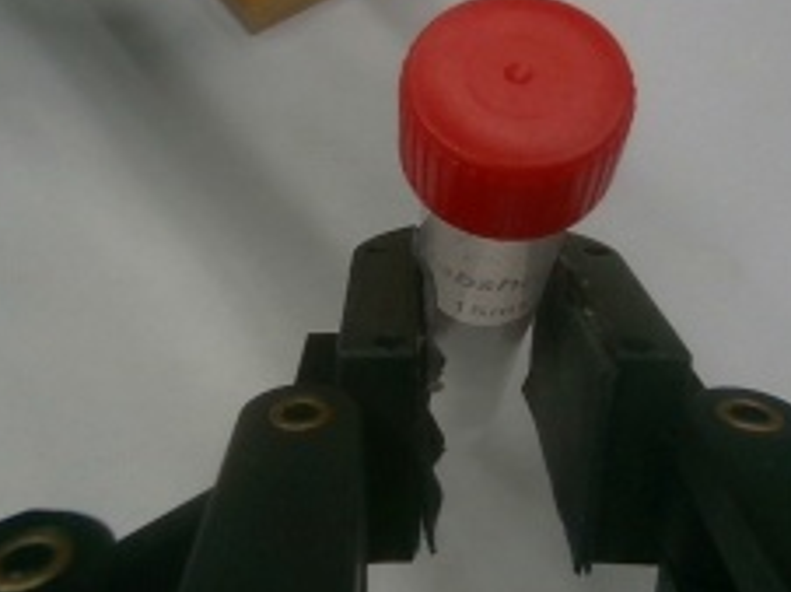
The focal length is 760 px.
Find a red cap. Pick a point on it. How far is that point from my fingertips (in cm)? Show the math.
Where the fingertips would meet: pixel (465, 299), depth ≈ 11.2 cm
Red cap: pixel (516, 75), depth ≈ 6.5 cm
Forward = object depth − fingertip depth = 6.5 − 11.2 = -4.7 cm
Right of the fingertips ≈ 0.1 cm
Down from the fingertips ≈ -2.2 cm
Total distance = √(forward² + right² + down²) = √((-4.7)² + 0.1² + (-2.2)²) = 5.2 cm
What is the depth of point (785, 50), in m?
0.267
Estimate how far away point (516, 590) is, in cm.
17.9
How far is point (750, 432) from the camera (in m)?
0.069
